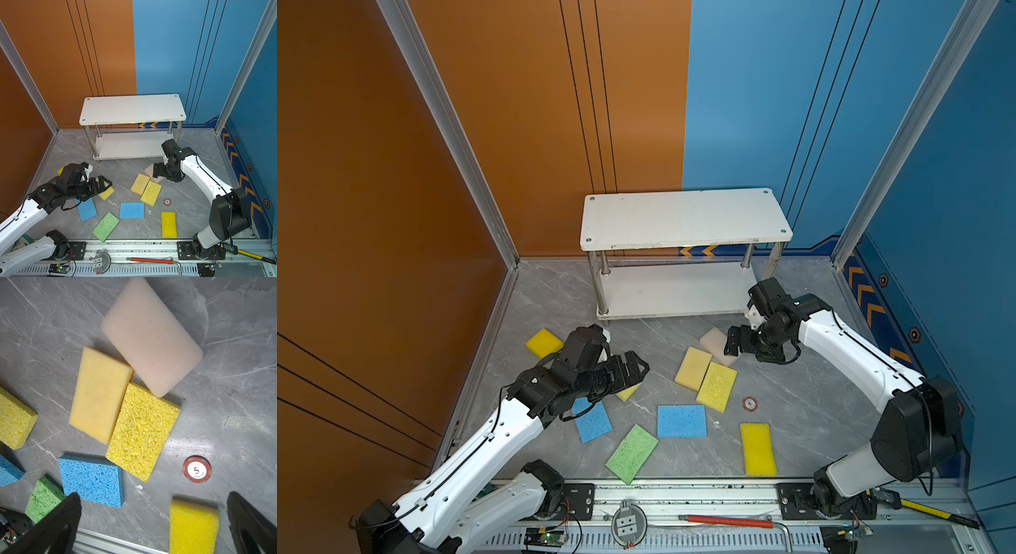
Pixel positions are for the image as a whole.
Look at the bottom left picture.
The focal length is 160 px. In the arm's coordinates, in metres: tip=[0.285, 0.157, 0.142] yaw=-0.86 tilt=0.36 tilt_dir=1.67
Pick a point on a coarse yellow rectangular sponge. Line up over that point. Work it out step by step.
Coarse yellow rectangular sponge: pixel (143, 430)
Where the gripper would land: (180, 424)
Gap right in the picture ≈ -0.049 m
Gap up in the picture ≈ -0.008 m
Picture right, in the arm's axes = (cos(yaw), sin(yaw)) = (cos(-0.86), sin(-0.86)) = (0.652, -0.758)
Picture up, in the arm's axes = (-sin(yaw), cos(yaw)) = (0.758, 0.652)
Move = gap right × picture right + gap up × picture up = -0.049 × (0.652, -0.758) + (-0.008) × (0.758, 0.652) = (-0.038, 0.032) m
Target = tip + move = (0.285, 0.157) + (-0.038, 0.032) = (0.247, 0.189) m
Distance to move = √((-0.038)² + 0.032²) = 0.050 m
Already lined up (within 0.02 m)? 0.050 ≥ 0.02, so no
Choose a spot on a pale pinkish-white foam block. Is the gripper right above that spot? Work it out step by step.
Pale pinkish-white foam block: pixel (151, 334)
Where the gripper would land: (180, 424)
Gap right in the picture ≈ -0.035 m
Gap up in the picture ≈ 0.107 m
Picture right, in the arm's axes = (cos(yaw), sin(yaw)) = (cos(-0.86), sin(-0.86)) = (0.652, -0.758)
Picture up, in the arm's axes = (-sin(yaw), cos(yaw)) = (0.758, 0.652)
Move = gap right × picture right + gap up × picture up = -0.035 × (0.652, -0.758) + 0.107 × (0.758, 0.652) = (0.058, 0.096) m
Target = tip + move = (0.285, 0.157) + (0.058, 0.096) = (0.343, 0.253) m
Distance to move = √(0.058² + 0.096²) = 0.112 m
Lined up (within 0.02 m)? 0.112 ≥ 0.02, so no
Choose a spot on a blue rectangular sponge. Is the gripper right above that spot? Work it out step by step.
Blue rectangular sponge: pixel (92, 480)
Where the gripper would land: (180, 424)
Gap right in the picture ≈ -0.145 m
Gap up in the picture ≈ -0.105 m
Picture right, in the arm's axes = (cos(yaw), sin(yaw)) = (cos(-0.86), sin(-0.86)) = (0.652, -0.758)
Picture up, in the arm's axes = (-sin(yaw), cos(yaw)) = (0.758, 0.652)
Move = gap right × picture right + gap up × picture up = -0.145 × (0.652, -0.758) + (-0.105) × (0.758, 0.652) = (-0.174, 0.041) m
Target = tip + move = (0.285, 0.157) + (-0.174, 0.041) = (0.111, 0.198) m
Distance to move = √((-0.174)² + 0.041²) = 0.179 m
Lined up (within 0.02 m)? 0.179 ≥ 0.02, so no
